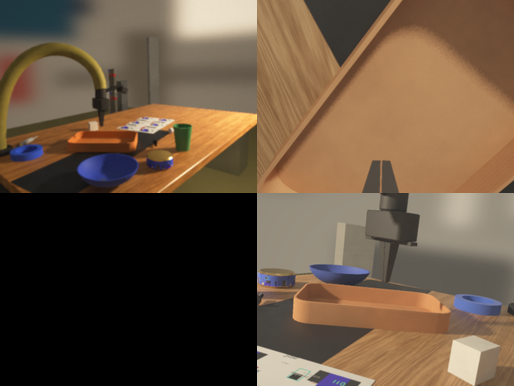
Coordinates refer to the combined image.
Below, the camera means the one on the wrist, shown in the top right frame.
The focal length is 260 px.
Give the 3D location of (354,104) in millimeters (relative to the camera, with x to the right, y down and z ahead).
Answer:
(-26, 6, 217)

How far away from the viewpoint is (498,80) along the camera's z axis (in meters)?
0.211

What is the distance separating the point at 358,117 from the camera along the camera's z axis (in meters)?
0.221

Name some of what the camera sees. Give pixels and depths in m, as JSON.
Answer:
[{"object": "tray", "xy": [430, 102], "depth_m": 0.218}]

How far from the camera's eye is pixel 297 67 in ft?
0.680

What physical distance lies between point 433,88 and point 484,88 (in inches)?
1.68

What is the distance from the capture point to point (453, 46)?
7.87 inches

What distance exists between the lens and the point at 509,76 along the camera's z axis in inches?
8.28

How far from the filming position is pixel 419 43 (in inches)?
7.81

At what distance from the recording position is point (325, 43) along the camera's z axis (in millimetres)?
201

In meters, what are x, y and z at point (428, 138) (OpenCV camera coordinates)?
(0.038, 0.038, 0.231)

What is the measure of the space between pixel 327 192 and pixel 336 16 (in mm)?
166

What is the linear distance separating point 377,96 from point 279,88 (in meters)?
0.081

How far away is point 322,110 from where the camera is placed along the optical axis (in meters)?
0.219
